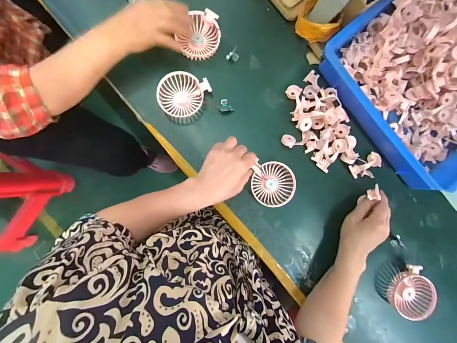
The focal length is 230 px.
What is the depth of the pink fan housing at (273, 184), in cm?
47.3
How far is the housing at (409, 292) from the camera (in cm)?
47.7
